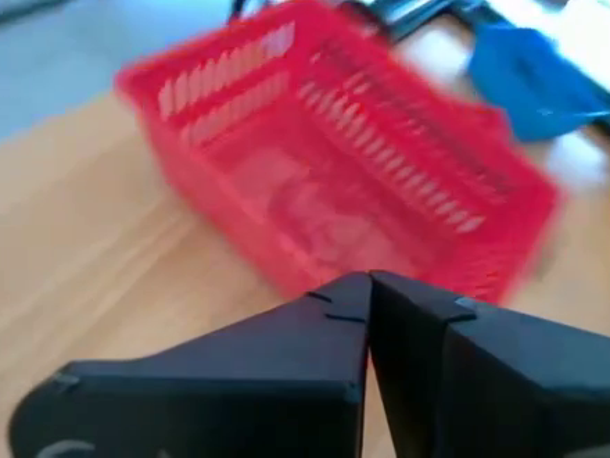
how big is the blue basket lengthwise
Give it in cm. 16.5 centimetres
